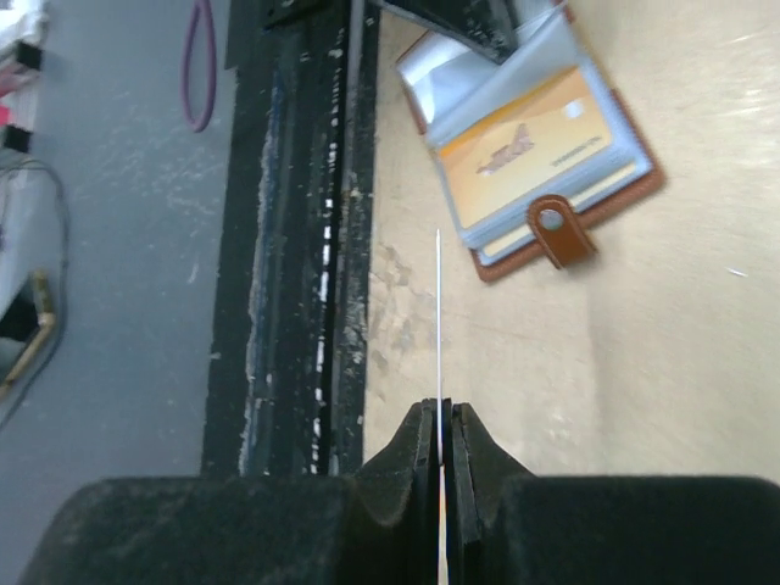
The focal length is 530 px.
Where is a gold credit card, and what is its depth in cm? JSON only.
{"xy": [542, 133], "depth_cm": 26.2}
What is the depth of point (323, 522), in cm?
3.2
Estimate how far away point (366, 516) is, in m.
0.040
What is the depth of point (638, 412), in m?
0.238
